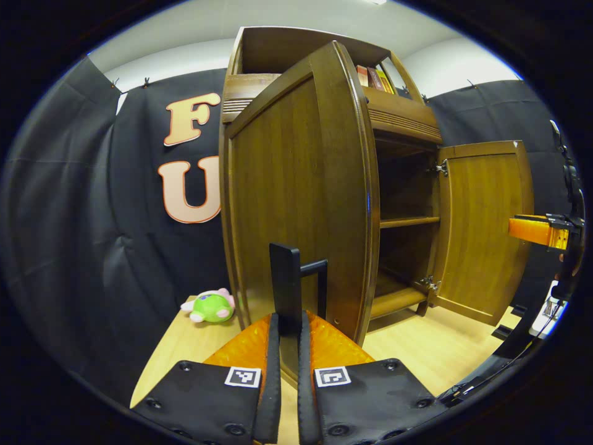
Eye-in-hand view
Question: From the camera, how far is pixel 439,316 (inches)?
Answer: 18.7 inches

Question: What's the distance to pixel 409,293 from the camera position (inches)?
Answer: 21.0 inches

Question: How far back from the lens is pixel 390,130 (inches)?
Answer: 14.3 inches

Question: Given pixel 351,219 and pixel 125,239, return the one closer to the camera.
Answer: pixel 351,219

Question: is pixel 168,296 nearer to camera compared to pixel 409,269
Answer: no

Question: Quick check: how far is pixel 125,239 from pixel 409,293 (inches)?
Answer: 45.8 inches

